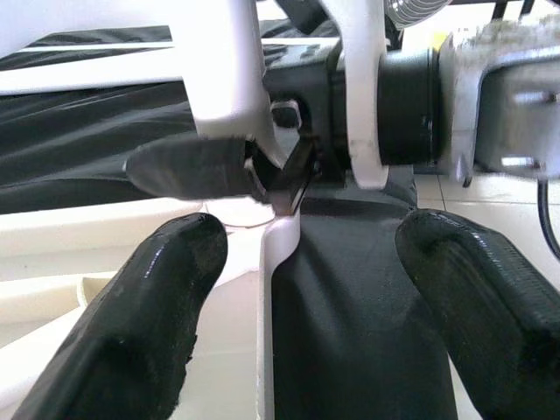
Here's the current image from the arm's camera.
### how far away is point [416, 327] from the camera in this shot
Looks like 195mm.

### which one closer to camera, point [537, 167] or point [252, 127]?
Pretty sure it's point [537, 167].

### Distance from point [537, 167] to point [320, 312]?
Looks like 137mm.

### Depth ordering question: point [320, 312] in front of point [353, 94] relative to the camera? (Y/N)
N

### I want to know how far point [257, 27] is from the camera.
It's about 139mm away.

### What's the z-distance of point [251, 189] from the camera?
Maybe 137mm.

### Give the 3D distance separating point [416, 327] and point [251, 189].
approx 125mm

